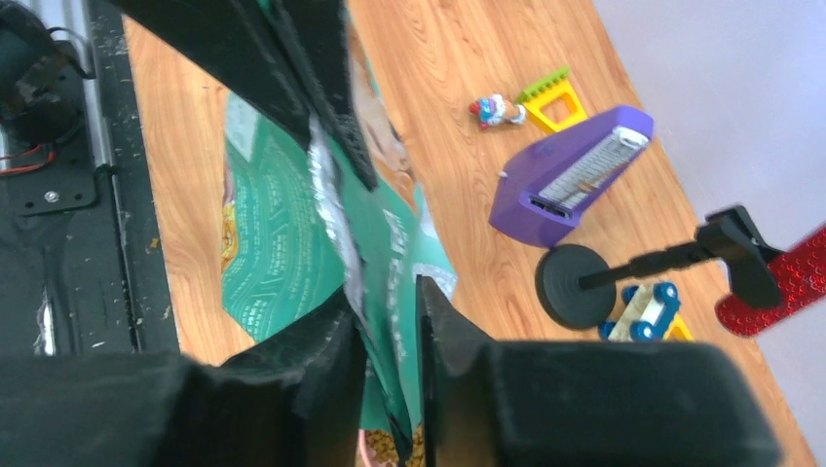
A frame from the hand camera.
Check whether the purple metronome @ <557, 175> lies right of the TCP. Yes.
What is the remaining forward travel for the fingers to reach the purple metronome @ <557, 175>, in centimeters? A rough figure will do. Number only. 25
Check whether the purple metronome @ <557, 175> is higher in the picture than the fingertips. Yes.
